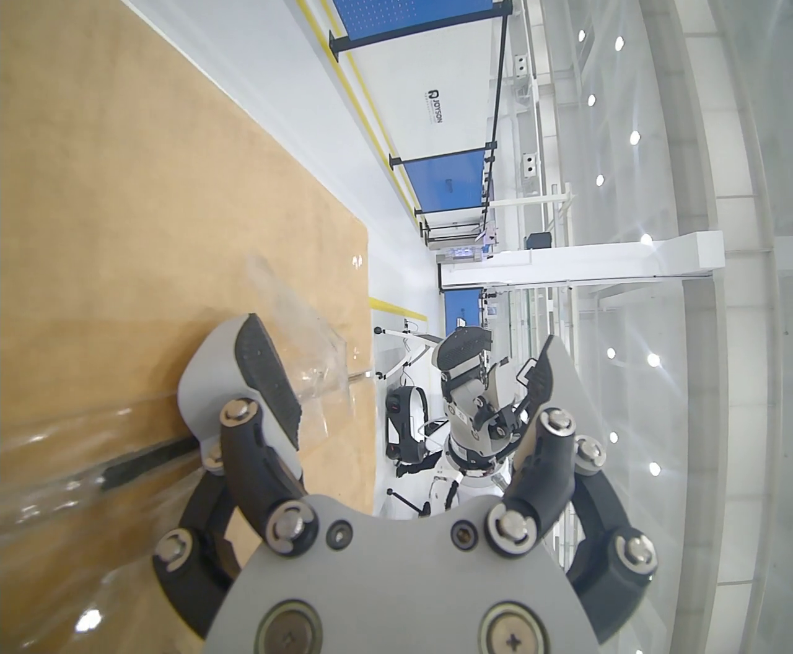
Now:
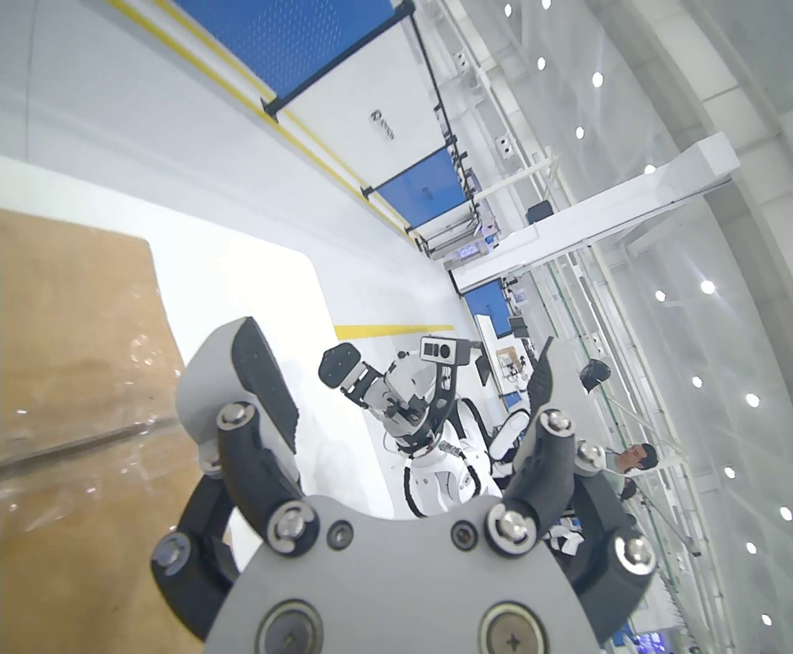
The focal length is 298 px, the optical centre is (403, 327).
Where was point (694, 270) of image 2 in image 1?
[648, 341]
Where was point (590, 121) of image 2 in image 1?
[612, 173]
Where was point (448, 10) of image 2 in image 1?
[526, 11]
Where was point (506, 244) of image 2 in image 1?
[499, 259]
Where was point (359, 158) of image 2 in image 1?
[400, 126]
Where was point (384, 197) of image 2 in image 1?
[407, 172]
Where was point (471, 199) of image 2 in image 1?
[485, 206]
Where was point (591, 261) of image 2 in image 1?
[565, 301]
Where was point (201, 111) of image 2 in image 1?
[273, 23]
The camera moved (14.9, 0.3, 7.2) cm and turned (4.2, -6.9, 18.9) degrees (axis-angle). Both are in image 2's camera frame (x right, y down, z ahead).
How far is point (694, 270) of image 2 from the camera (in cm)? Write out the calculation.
Match in image 1: (648, 341)
Lens distortion: too large to triangulate
Estimated depth ≈ 595.4 cm
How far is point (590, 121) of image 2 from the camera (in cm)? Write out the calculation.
Match in image 1: (612, 173)
Lens distortion: too large to triangulate
Estimated depth ≈ 637.4 cm
